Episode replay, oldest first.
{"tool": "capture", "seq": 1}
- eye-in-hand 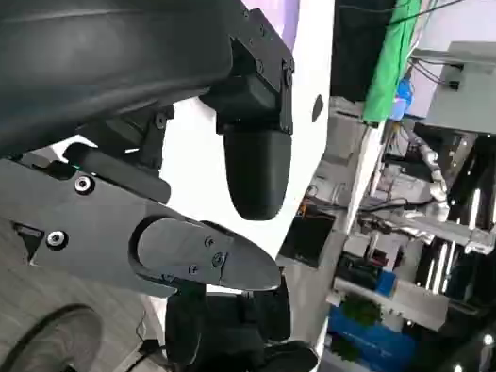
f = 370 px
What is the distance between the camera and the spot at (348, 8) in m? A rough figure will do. ~0.9 m
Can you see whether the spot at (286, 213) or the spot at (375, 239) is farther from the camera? the spot at (375, 239)
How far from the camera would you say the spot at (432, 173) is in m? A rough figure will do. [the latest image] ~2.2 m
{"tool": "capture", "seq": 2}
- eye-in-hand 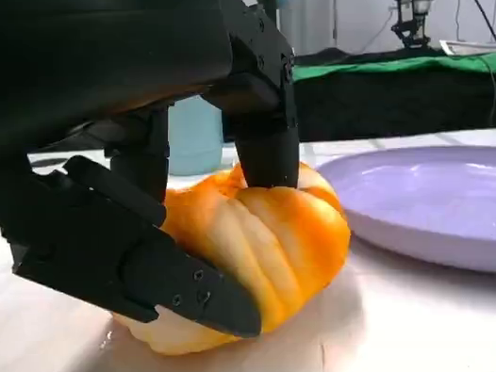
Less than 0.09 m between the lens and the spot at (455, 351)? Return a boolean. false
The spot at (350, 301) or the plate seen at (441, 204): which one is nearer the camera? the spot at (350, 301)
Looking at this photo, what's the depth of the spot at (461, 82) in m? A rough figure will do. ~0.7 m
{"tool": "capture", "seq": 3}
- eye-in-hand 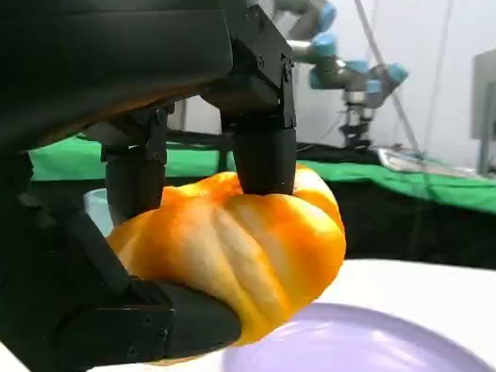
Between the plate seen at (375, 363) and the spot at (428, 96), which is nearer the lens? the plate seen at (375, 363)
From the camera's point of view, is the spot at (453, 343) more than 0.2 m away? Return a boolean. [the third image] true
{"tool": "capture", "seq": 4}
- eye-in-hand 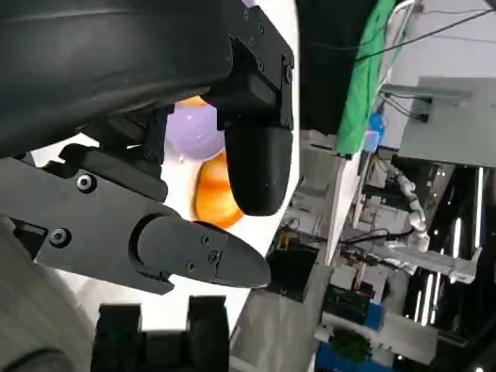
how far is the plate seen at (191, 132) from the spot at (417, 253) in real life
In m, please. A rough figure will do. ~2.4 m
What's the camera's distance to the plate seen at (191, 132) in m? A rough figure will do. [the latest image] ~0.4 m
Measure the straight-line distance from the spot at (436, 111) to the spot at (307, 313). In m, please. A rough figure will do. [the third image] ~2.0 m
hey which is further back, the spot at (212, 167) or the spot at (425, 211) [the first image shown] the spot at (425, 211)
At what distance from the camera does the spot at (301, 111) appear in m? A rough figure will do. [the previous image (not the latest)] ~2.0 m
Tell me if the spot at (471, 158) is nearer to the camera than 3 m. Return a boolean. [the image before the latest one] true
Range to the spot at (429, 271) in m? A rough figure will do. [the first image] ~4.8 m
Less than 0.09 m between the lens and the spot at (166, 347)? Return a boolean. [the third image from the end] false
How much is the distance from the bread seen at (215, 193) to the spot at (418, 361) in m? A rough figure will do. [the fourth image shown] ~5.3 m
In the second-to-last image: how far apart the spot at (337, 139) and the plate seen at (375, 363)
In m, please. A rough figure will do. ~1.8 m
